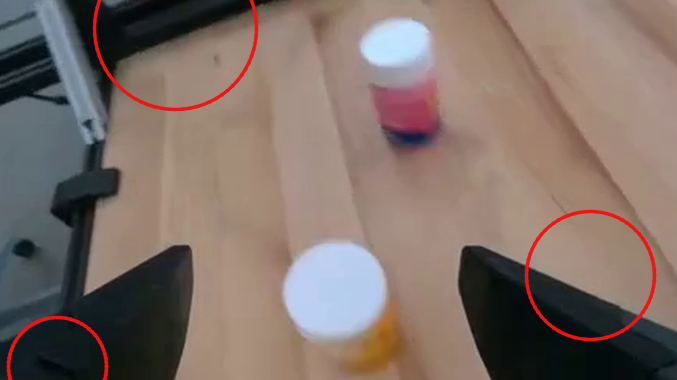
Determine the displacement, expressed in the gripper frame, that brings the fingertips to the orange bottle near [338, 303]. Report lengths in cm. Right: 1.2 cm, down: 6.7 cm, forward: 8.5 cm
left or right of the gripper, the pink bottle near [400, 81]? Right
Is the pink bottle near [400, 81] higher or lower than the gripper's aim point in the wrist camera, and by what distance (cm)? Up: 0.9 cm
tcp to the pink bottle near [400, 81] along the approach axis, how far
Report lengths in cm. 18.5 cm
